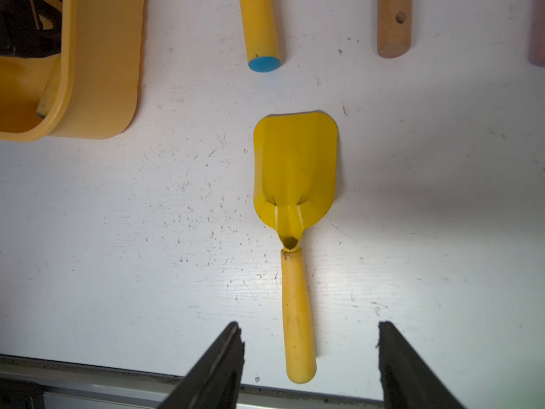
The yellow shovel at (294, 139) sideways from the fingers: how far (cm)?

Should be 1.1 centimetres left.

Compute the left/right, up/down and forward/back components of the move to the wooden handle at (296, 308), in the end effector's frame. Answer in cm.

Move 0.9 centimetres left, 5.6 centimetres down and 5.9 centimetres forward.

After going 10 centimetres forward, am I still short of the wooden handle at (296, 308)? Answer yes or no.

No.

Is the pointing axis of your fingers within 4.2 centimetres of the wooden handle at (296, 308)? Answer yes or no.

No.

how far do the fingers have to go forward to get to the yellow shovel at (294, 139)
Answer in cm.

About 11.3 centimetres along the axis.

